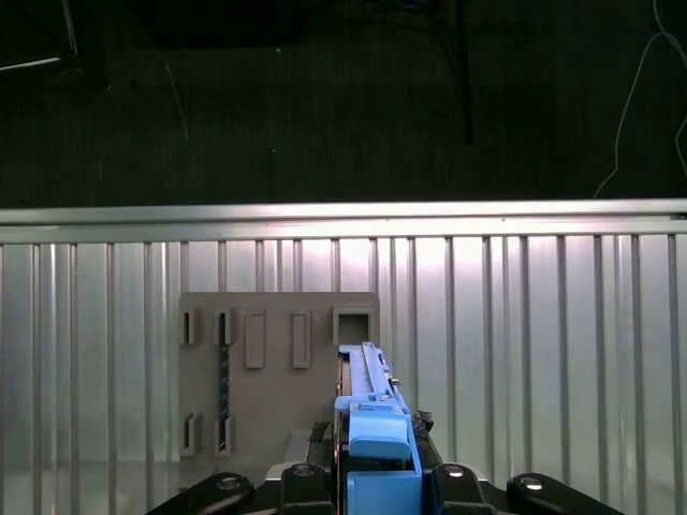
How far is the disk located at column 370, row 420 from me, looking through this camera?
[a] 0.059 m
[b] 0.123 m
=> [b] 0.123 m
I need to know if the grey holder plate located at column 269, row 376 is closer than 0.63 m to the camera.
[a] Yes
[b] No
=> [a] Yes
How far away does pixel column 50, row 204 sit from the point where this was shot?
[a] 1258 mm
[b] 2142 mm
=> [a] 1258 mm
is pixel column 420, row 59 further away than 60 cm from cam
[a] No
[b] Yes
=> [b] Yes
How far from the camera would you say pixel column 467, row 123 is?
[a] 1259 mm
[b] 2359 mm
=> [a] 1259 mm
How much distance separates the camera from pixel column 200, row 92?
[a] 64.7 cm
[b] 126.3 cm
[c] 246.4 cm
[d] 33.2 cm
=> [b] 126.3 cm
